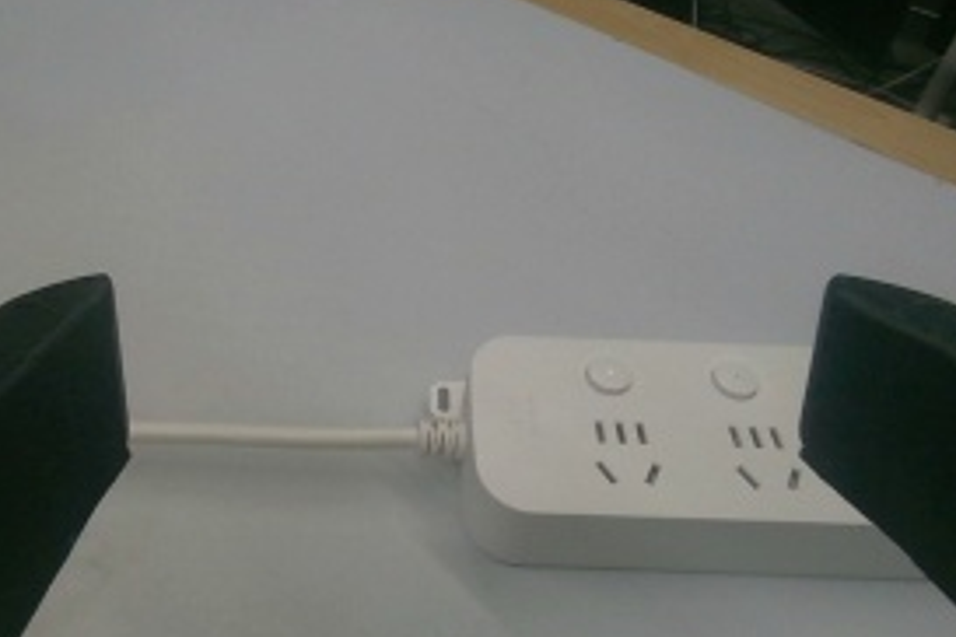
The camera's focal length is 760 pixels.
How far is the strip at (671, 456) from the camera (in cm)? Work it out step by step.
True size ~ 7.3 cm
Edges: (668, 567), (675, 339)
Size in pixels = sqrt((675 - 668)**2 + (567 - 339)**2) = 228 px
Depth = focal length * true size / size in pixels = 760 * 7.3 / 228 = 24.3 cm
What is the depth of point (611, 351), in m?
0.256
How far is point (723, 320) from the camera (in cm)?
31.2
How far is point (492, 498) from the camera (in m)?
0.216
